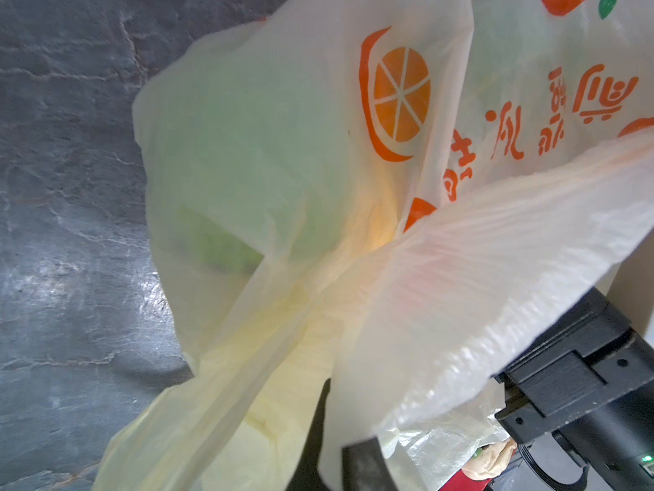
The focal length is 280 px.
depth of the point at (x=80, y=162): 0.109m.
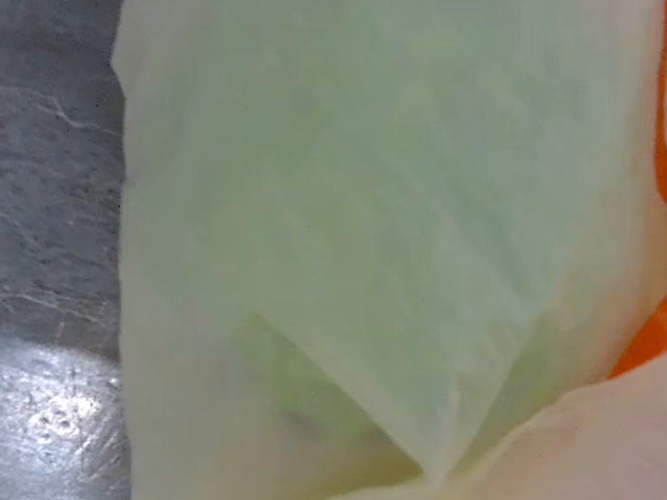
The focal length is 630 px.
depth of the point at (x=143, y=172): 0.119m.
